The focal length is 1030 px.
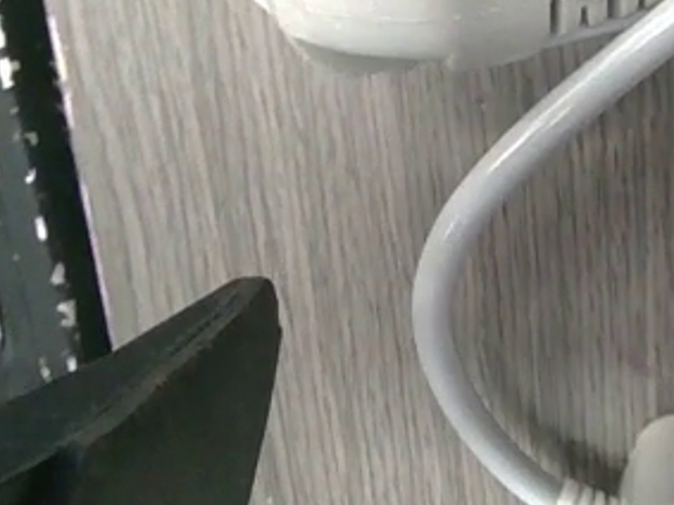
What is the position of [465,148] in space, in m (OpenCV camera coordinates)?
(0.025, -0.019, 0.192)

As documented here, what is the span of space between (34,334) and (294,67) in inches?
3.46

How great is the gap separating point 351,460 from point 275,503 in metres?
0.022

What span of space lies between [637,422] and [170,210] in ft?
0.339

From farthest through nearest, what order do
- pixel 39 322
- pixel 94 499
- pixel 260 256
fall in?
pixel 39 322, pixel 260 256, pixel 94 499

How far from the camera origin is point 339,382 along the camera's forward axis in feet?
0.721

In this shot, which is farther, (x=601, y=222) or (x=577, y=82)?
(x=601, y=222)

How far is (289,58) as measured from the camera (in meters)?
0.198

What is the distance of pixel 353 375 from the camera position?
8.58 inches

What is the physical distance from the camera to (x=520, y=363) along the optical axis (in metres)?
0.204

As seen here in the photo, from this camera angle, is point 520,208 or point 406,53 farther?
point 520,208

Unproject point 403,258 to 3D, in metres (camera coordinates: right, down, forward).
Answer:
(0.014, 0.001, 0.204)

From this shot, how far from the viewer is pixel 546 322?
0.199 metres

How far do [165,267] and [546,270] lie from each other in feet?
0.262

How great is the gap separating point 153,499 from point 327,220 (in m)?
0.104

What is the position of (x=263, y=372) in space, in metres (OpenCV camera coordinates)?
(-0.009, 0.017, 0.150)

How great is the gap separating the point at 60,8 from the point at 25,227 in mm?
48

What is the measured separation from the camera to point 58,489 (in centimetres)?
8.9

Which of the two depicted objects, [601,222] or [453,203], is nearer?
[453,203]

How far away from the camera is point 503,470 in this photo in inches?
7.80

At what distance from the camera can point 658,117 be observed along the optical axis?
0.581 ft

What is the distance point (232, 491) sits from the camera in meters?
0.137

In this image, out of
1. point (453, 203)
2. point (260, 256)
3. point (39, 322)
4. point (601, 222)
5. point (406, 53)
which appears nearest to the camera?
point (406, 53)
